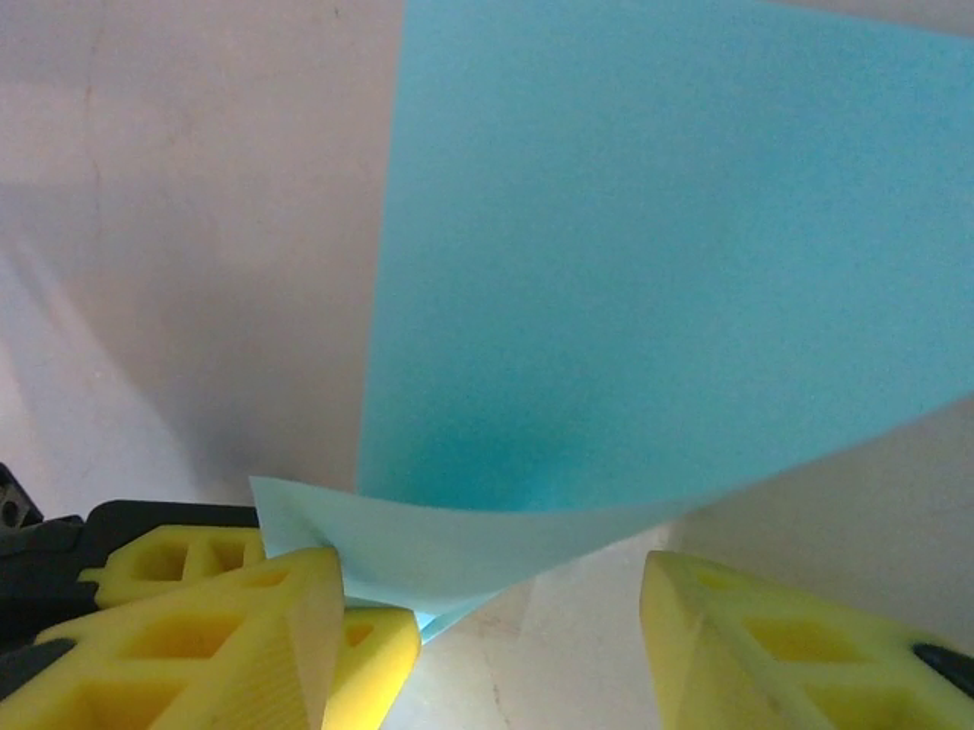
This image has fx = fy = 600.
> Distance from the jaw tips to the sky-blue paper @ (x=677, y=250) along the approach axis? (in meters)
About 0.012 metres.
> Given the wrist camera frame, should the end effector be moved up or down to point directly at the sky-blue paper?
Up.
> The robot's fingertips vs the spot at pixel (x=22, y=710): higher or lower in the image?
Higher.
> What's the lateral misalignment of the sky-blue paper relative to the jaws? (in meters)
0.025 metres right.
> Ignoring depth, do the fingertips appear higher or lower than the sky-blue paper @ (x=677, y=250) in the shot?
Lower.
